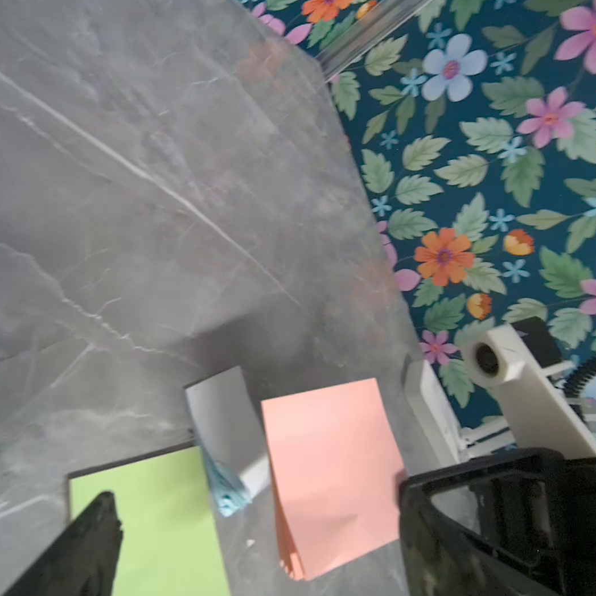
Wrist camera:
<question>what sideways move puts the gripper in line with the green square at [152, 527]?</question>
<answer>5.7 cm to the left</answer>
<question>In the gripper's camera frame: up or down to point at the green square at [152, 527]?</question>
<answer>down</answer>
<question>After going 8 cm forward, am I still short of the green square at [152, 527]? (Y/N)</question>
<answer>N</answer>
